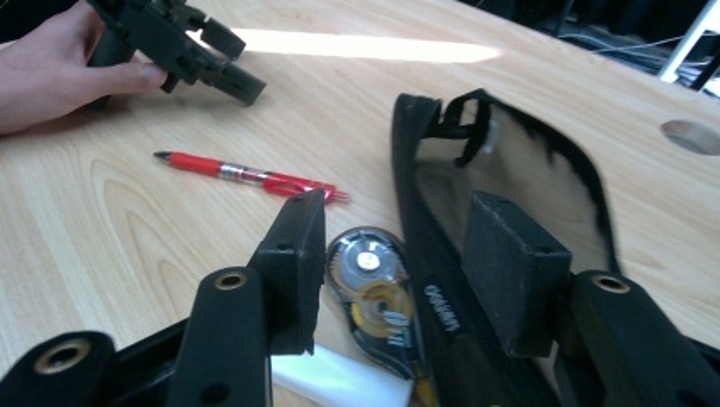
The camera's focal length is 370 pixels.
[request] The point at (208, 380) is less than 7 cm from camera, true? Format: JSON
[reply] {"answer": true}
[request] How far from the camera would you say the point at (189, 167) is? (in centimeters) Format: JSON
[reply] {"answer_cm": 26}
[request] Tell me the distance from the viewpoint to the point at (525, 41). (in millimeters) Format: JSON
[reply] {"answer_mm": 430}
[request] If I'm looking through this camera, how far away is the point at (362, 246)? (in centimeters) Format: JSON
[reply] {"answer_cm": 21}
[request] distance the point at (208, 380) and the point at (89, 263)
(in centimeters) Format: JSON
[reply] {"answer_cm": 22}
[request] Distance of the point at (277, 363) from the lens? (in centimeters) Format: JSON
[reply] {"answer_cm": 18}
